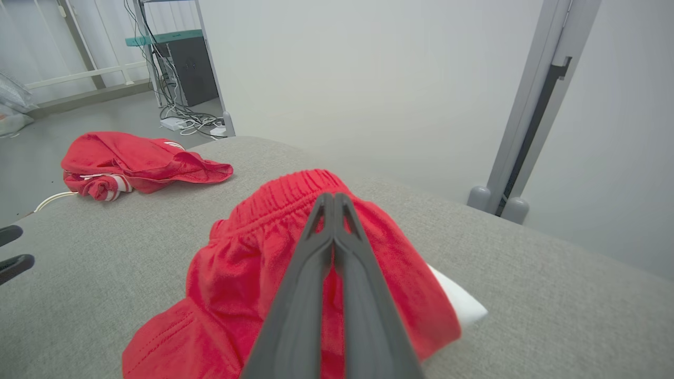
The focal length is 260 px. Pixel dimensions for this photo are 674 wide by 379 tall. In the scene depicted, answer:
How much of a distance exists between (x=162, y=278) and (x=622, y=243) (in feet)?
2.215

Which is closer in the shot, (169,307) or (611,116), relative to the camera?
(169,307)

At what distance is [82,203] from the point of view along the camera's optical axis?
339mm

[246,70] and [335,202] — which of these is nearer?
[335,202]

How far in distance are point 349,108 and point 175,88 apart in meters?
1.639

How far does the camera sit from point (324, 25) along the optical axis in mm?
613

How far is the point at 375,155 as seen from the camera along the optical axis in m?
0.677

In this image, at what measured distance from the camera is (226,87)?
3.258ft

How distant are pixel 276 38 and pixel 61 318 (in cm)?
75.3

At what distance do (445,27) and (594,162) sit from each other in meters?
0.338

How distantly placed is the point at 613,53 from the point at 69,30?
114.85 inches

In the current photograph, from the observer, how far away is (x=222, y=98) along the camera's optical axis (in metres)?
1.043

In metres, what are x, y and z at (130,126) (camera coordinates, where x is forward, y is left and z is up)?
(1.682, 1.363, 0.400)

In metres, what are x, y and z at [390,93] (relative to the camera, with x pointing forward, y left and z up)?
(0.578, -0.124, 0.209)

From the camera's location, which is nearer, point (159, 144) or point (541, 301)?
point (541, 301)

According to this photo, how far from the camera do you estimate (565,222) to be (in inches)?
18.19

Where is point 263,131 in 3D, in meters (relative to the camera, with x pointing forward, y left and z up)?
(0.962, 0.269, 0.207)

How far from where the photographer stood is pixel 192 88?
1.770 m

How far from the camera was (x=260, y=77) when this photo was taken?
0.840 metres

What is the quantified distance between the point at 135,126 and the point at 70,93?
789 mm

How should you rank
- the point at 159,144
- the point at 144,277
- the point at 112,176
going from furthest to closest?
1. the point at 159,144
2. the point at 112,176
3. the point at 144,277

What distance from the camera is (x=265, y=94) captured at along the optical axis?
33.93 inches

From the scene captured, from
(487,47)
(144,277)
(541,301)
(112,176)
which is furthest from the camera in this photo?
(487,47)
